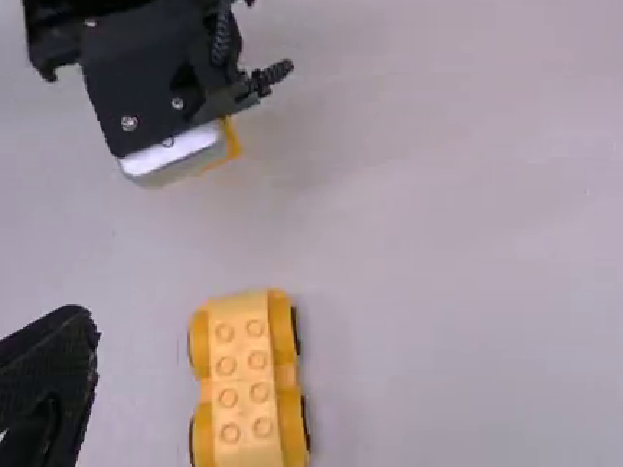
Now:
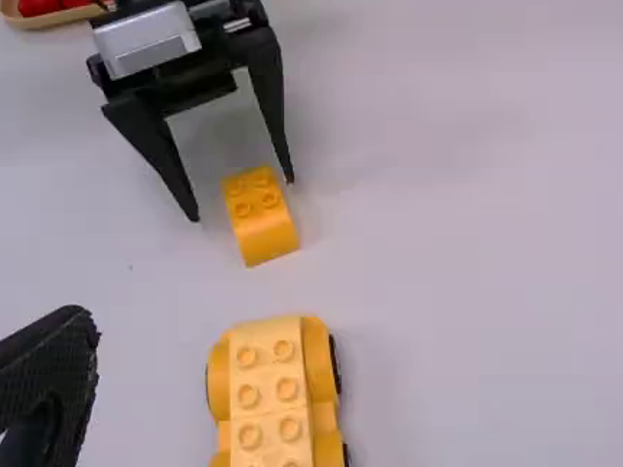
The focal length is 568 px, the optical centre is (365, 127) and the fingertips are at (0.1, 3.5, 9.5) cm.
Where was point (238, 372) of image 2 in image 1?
[217, 344]
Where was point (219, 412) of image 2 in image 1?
[201, 370]
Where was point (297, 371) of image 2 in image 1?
[265, 345]
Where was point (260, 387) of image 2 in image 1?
[235, 358]
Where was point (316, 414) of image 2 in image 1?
[279, 375]
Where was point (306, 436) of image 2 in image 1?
[272, 397]
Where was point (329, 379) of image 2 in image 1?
[290, 345]
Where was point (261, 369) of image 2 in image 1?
[236, 343]
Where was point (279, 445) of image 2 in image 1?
[251, 405]
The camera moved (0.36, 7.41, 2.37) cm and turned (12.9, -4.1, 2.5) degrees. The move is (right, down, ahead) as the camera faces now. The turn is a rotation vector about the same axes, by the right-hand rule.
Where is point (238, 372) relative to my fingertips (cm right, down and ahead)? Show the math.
Match in image 1: (217, 344)
Lens distortion: small
With the camera's turn undone = (217, 344) rotated by (-12.9, 4.1, -2.5) degrees = (258, 508)
Disparity in y = 508 - 372 = 136 px
Pixels from centre = 508 - 127 = 381 px
Depth = (focal length * move down - pixels from centre * move ahead) / disparity = (568 * 7.41 - 381 * 2.37) / 136 = (4208.88 - 902.97) / 136 = 3305.91 / 136 = 24.3 cm
Right of the camera = (x - centre x) * depth / focal length = (238 - 365) * 24.3 / 568 = -5.4 cm
Down from the camera = (y - centre y) * depth / focal length = (372 - 127) * 24.3 / 568 = 10.5 cm
Offset = (right, down, depth) - fingertips = (-5.4, 10.5, 24.3) - (0.1, 3.5, 9.5) = (-5.5, 7.0, 14.8) cm
Between the fingers? no
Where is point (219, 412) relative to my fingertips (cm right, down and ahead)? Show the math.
Match in image 1: (201, 370)
Lens distortion: small
With the camera's turn undone = (201, 370) rotated by (-12.9, 4.1, -2.5) degrees = (240, 541)
Disparity in y = 541 - 412 = 129 px
Pixels from centre = 541 - 127 = 414 px
Depth = (focal length * move down - pixels from centre * move ahead) / disparity = (568 * 7.41 - 414 * 2.37) / 129 = (4208.88 - 981.18) / 129 = 3227.7 / 129 = 25.0 cm
Right of the camera: about -6.5 cm
Down from the camera: about 12.7 cm
Offset = (right, down, depth) - fingertips = (-6.5, 12.7, 25.0) - (0.1, 3.5, 9.5) = (-6.6, 9.2, 15.5) cm
Between the fingers? no
